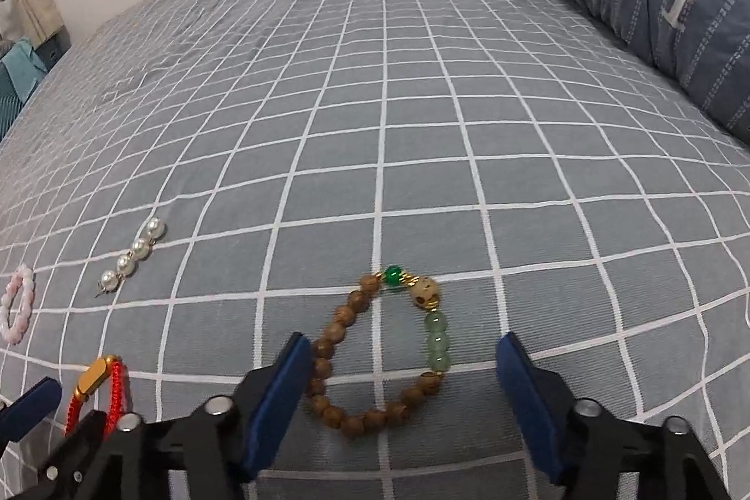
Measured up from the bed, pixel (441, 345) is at 0 millimetres.
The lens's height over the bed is 117 millimetres.
